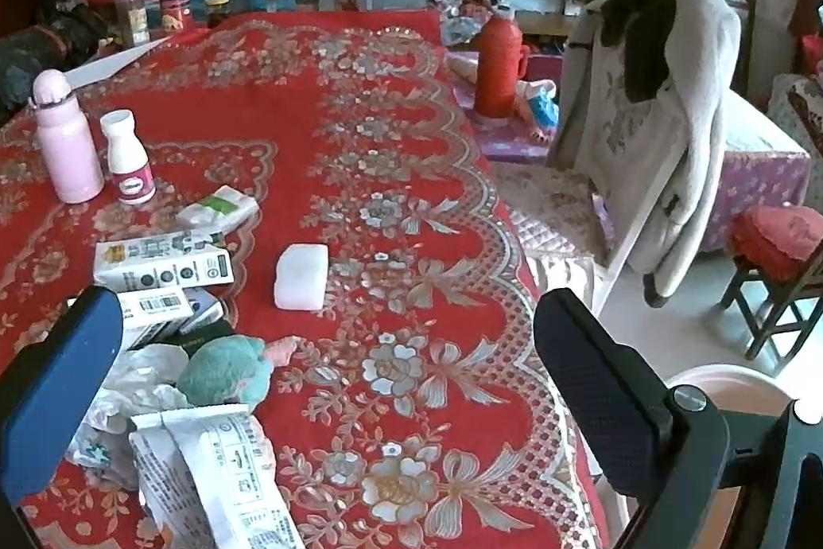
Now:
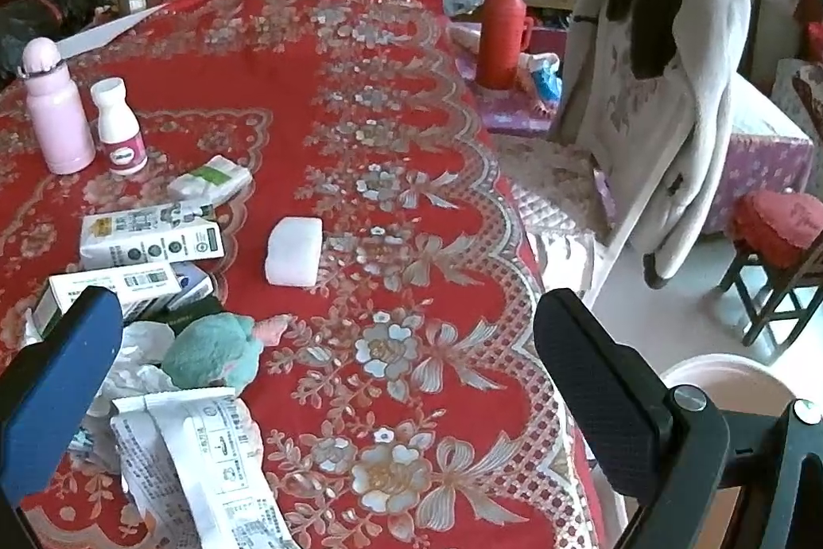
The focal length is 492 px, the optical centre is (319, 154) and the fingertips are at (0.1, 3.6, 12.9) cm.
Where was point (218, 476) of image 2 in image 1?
[234, 488]
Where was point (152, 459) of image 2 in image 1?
[170, 473]
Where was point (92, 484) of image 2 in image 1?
[108, 499]
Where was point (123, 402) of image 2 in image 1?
[141, 419]
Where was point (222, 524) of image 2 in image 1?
[238, 534]
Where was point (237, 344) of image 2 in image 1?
[249, 364]
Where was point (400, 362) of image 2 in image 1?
[406, 380]
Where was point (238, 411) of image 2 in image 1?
[251, 427]
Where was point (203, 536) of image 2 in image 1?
[220, 546]
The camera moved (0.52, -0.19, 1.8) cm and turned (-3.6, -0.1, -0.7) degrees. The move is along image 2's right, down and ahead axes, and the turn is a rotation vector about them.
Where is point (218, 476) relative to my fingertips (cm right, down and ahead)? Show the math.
Match in image 1: (234, 488)
Lens distortion: too large to triangulate
Estimated depth ≈ 22.2 cm
Right of the camera ≈ -5.5 cm
Down from the camera ≈ 17.6 cm
From the fingertips = (right, down, depth) - fingertips = (-5.5, 17.6, 22.2) - (0.1, 3.6, 12.9) = (-5.6, 14.0, 9.3) cm
If I closed now, would that point be between the fingertips? no
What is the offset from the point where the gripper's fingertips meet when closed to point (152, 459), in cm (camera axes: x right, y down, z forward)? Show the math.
Match in image 1: (170, 473)
Lens distortion: too large to triangulate
Estimated depth ≈ 22.2 cm
Right of the camera ≈ -9.3 cm
Down from the camera ≈ 16.8 cm
From the fingertips = (right, down, depth) - fingertips = (-9.3, 16.8, 22.2) - (0.1, 3.6, 12.9) = (-9.4, 13.2, 9.3) cm
If I closed now, would that point be between the fingertips? no
